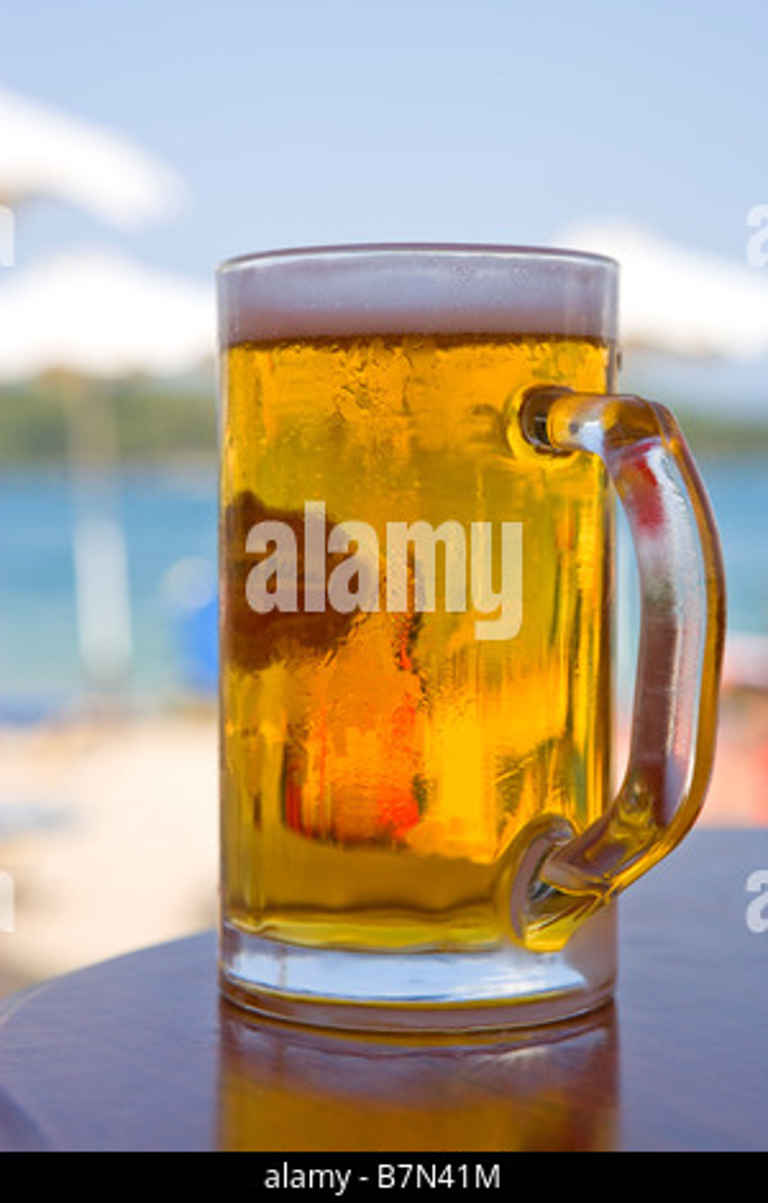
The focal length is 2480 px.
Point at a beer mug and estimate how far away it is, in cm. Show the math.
Pixel: (449, 638)
Opposite edges: (441, 246), (449, 1030)
Apparent size = sqrt((449 - 441)^2 + (1030 - 246)^2) = 784 px
True size: about 15.3 cm
Distance from the camera = focal length * true size / apparent size = 2480 * 15.3 / 784 = 48.4 cm
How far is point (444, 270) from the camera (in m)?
0.485
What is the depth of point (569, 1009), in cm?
49.6
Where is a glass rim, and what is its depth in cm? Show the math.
Pixel: (410, 249)
Opposite edges: (216, 270), (615, 259)
Apparent size = sqrt((615 - 216)^2 + (270 - 259)^2) = 399 px
True size: about 8.2 cm
Distance from the camera = focal length * true size / apparent size = 2480 * 8.2 / 399 = 51.0 cm
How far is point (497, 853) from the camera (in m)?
0.482
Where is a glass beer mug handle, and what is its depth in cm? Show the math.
Pixel: (661, 666)
Opposite edges: (559, 948), (656, 405)
Apparent size = sqrt((656 - 559)^2 + (948 - 405)^2) = 552 px
True size: about 10.3 cm
Distance from the camera = focal length * true size / apparent size = 2480 * 10.3 / 552 = 46.3 cm
